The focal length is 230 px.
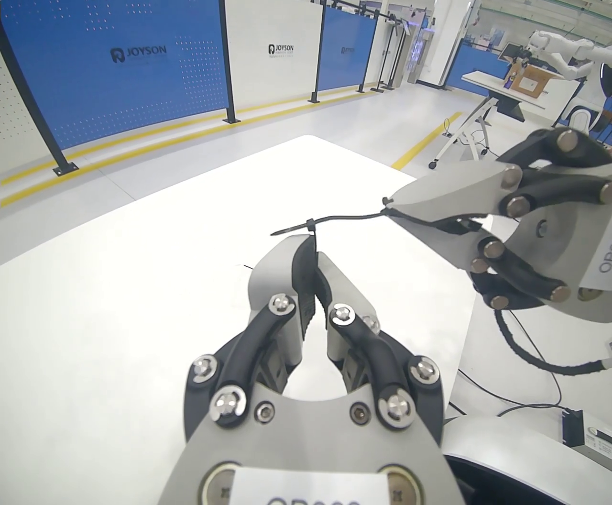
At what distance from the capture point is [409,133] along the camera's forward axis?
108.91 inches

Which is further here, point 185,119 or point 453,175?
point 185,119

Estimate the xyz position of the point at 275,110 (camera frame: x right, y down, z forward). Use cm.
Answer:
(-43.5, -169.9, 269.0)

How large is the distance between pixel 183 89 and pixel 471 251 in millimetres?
2479

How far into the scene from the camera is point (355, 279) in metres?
0.365

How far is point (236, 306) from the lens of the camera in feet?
1.021

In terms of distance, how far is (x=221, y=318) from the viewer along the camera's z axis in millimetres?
297

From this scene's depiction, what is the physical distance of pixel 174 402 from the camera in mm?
227

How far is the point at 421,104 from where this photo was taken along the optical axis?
3.769 meters

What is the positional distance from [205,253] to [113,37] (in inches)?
79.14

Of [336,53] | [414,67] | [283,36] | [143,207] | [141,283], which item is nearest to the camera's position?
[141,283]

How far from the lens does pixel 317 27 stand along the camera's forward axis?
8.253 feet

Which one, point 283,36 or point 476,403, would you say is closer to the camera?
point 476,403

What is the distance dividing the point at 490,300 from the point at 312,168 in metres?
0.553

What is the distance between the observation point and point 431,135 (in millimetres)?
2795

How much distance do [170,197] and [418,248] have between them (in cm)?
49.5

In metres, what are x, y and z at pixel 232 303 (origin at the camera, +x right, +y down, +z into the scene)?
(-0.109, 0.071, 0.313)

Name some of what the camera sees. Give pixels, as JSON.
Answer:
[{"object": "thin black zip tie", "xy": [345, 217]}]
